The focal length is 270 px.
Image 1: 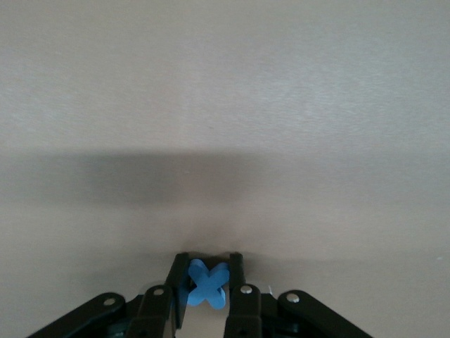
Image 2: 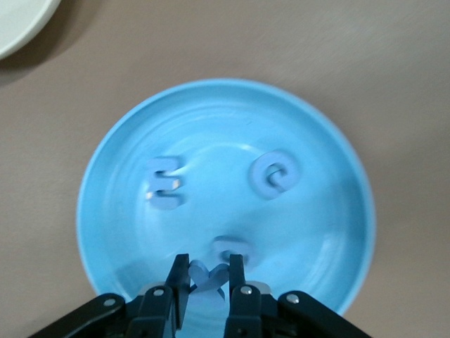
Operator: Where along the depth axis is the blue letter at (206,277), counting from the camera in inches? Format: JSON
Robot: {"result_in": 5.5}
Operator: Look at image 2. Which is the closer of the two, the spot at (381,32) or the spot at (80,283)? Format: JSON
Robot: {"result": "spot at (381,32)"}
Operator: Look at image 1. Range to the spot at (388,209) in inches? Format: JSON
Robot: {"result_in": 6.0}
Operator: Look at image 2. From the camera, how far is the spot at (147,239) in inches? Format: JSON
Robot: {"result_in": 8.1}
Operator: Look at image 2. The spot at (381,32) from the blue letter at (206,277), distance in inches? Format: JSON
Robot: {"result_in": 7.8}
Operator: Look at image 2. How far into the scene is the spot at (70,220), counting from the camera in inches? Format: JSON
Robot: {"result_in": 8.5}
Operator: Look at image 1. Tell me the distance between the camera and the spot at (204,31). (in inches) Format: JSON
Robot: {"result_in": 5.7}
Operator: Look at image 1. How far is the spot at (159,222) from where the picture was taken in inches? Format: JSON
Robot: {"result_in": 6.1}
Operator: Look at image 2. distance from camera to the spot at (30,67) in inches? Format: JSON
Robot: {"result_in": 8.0}
